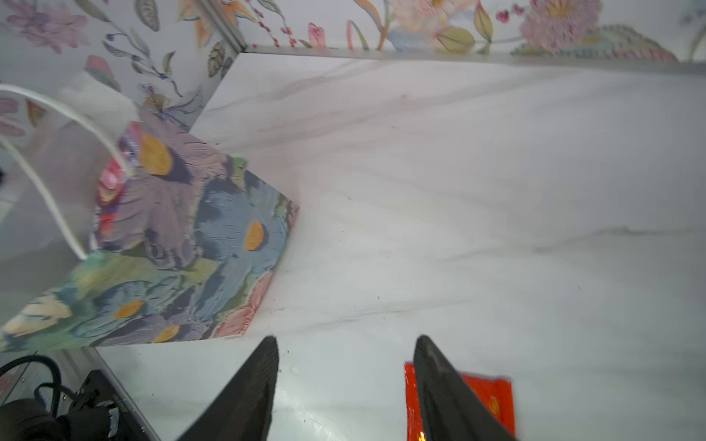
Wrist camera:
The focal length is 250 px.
Please tell me the depth of pixel <516, 397> as seen from the camera.
=> 255 mm
Pixel <280, 122> is how far from the camera?
=> 527 mm
Where along the depth axis is pixel <121, 334>, counting from the camera?
=> 212 mm
Is pixel <253, 118> more remote from the camera than pixel <551, 394>?
=> yes
Let me know the depth of pixel <143, 384>.
=> 405 mm
distance camera pixel <166, 317>
=> 242 mm
